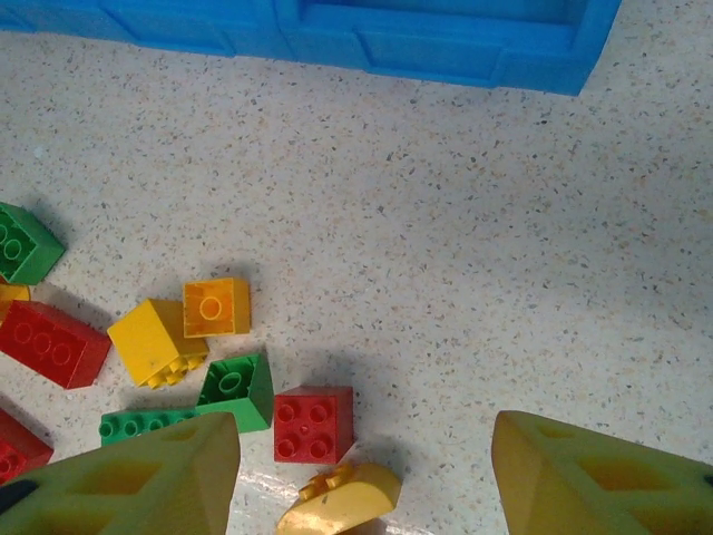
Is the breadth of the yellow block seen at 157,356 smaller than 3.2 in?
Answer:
yes
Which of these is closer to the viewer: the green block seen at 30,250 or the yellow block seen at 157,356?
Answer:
yellow block
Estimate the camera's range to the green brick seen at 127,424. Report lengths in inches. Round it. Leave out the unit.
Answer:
10
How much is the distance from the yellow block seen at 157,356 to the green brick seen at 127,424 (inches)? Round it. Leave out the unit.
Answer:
2
